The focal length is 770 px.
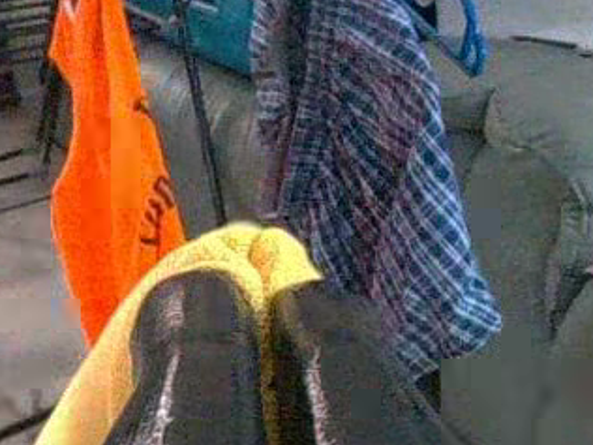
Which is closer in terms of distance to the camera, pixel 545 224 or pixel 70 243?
pixel 70 243

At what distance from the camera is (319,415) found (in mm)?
66

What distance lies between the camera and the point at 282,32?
0.691 metres

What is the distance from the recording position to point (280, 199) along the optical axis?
73.3 cm

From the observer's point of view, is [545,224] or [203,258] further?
[545,224]

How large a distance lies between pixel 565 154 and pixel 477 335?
1.252ft

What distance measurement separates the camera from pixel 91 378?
0.104 meters

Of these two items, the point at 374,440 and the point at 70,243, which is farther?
the point at 70,243

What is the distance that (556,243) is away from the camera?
0.913 metres

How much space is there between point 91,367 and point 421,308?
1.653 ft

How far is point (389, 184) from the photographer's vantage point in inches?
24.95

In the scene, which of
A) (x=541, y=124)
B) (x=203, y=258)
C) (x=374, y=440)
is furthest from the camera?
(x=541, y=124)

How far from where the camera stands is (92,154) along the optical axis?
1.735 feet

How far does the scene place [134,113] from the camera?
48.4 cm

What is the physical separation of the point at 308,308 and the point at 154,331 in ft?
0.057

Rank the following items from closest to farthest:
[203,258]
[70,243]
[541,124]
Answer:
[203,258], [70,243], [541,124]

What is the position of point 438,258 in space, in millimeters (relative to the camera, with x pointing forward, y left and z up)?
(575, -102, -27)

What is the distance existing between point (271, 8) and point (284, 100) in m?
0.083

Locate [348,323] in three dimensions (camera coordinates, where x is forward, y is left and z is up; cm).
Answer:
(8.1, -0.5, -1.1)

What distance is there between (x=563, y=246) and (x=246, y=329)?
88.0cm

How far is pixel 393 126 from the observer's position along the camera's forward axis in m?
0.617

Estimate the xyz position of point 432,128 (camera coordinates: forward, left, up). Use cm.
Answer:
(57.1, -9.7, 6.7)
